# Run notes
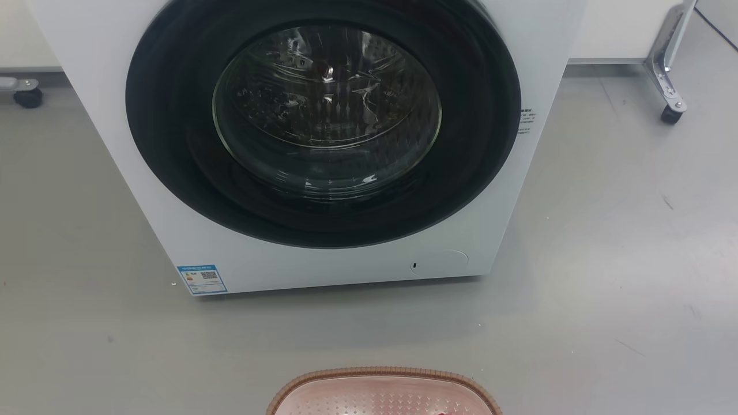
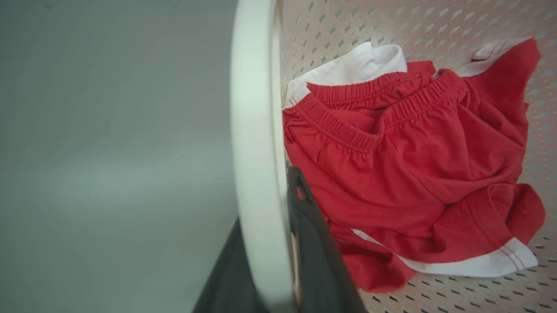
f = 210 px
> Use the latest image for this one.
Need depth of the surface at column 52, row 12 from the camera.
Approximately 30.3 cm.
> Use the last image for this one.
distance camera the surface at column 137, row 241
Approximately 25.3 cm.
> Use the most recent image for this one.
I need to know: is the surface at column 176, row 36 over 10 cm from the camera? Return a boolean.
True
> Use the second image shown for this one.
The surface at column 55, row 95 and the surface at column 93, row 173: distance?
Approximately 14.7 cm.
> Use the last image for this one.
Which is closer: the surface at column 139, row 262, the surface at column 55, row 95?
The surface at column 139, row 262.
